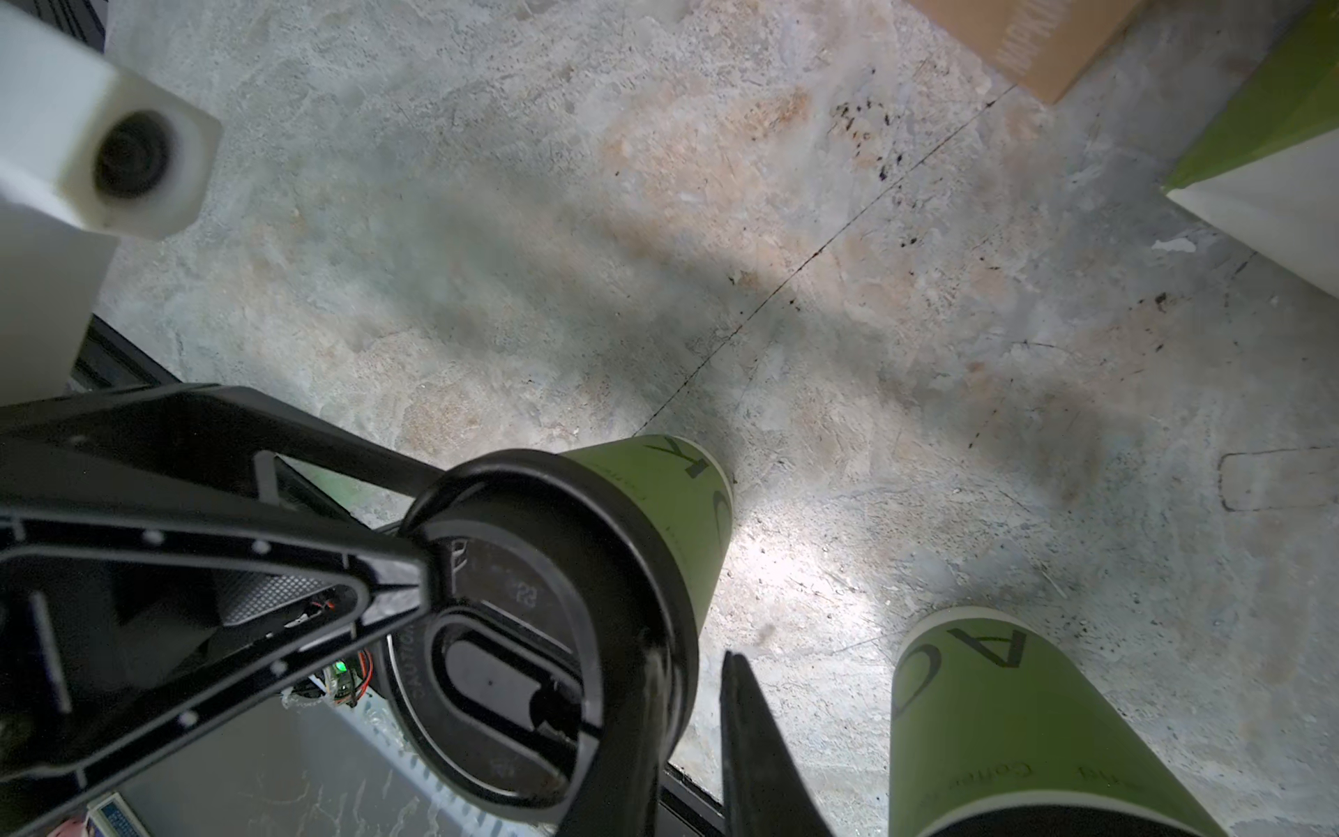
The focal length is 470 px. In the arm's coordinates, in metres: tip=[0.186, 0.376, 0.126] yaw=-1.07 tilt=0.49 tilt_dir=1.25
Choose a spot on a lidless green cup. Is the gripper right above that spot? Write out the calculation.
Lidless green cup: at (1015, 751)
Spot straight below the gripper: (698, 652)
Offset right in the picture ≈ 0.068 m
Offset up in the picture ≈ -0.025 m
Picture right, in the arm's axes = (cos(yaw), sin(yaw)) = (cos(-1.07), sin(-1.07)) = (0.480, -0.877)
Picture up, in the arm's axes = (-sin(yaw), cos(yaw)) = (0.877, 0.480)
Move = offset right * picture right + offset up * picture up = 0.068 * (0.480, -0.877) + (-0.025) * (0.877, 0.480) = (0.011, -0.072) m
New position = tip + move = (0.186, 0.376) + (0.011, -0.072) = (0.197, 0.304) m
Length of the move = sqrt(0.011^2 + (-0.072)^2) = 0.073 m
Lined up (within 0.02 m)? 0.073 >= 0.02, so no
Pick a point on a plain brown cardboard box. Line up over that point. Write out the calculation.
Plain brown cardboard box: at (1039, 39)
Spot straight below the gripper: (698, 652)
Offset right in the picture ≈ 0.077 m
Offset up in the picture ≈ 0.146 m
Picture right, in the arm's axes = (cos(yaw), sin(yaw)) = (cos(-1.07), sin(-1.07)) = (0.480, -0.877)
Picture up, in the arm's axes = (-sin(yaw), cos(yaw)) = (0.877, 0.480)
Move = offset right * picture right + offset up * picture up = 0.077 * (0.480, -0.877) + 0.146 * (0.877, 0.480) = (0.165, 0.003) m
New position = tip + move = (0.186, 0.376) + (0.165, 0.003) = (0.351, 0.379) m
Length of the move = sqrt(0.165^2 + 0.003^2) = 0.165 m
Lined up already (within 0.02 m)? 0.165 >= 0.02, so no
